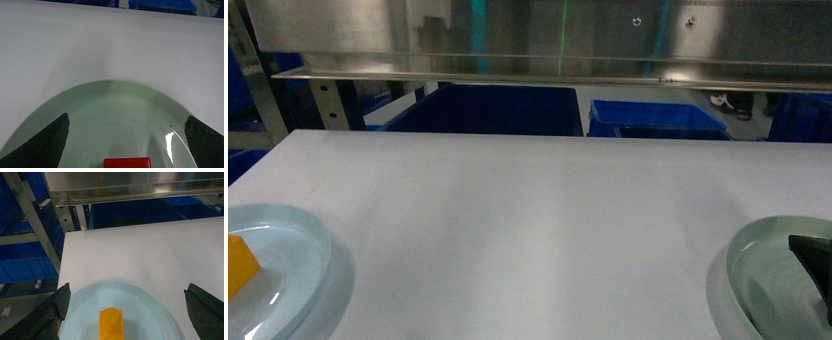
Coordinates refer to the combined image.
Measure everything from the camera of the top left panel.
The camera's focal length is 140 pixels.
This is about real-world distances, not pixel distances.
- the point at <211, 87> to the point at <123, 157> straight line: 0.13 m
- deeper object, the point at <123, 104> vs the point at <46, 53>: the point at <46, 53>
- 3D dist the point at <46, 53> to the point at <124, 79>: 0.12 m
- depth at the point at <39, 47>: 0.21 m
